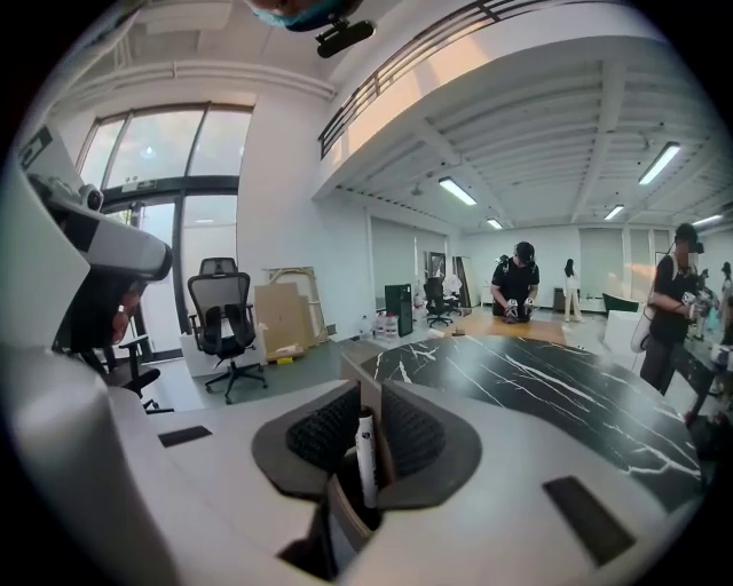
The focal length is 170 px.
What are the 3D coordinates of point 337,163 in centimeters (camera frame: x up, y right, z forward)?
(176.9, -43.3, 204.9)

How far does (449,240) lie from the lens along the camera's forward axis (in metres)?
5.73

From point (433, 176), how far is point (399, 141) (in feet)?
3.90

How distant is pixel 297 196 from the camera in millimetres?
2763

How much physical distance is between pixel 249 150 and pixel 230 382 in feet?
11.74

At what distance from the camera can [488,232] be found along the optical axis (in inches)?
208.11

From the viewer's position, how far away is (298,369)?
6.712 feet

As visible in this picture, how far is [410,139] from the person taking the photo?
1.76 metres

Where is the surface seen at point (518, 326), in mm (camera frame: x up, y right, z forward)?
(-350, 1468, 1372)

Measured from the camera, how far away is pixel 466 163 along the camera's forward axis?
2.11 meters

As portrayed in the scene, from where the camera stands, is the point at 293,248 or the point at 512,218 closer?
the point at 293,248

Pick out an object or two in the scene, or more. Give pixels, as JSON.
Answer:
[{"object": "marker", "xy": [364, 458]}]

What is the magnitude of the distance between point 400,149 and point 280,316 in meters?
3.03

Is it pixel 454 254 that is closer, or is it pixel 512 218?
pixel 512 218

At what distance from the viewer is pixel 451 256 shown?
5.89 meters

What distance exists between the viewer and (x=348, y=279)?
3.50 m

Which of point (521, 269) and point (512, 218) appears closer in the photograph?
point (521, 269)

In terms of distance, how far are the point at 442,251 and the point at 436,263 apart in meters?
0.65
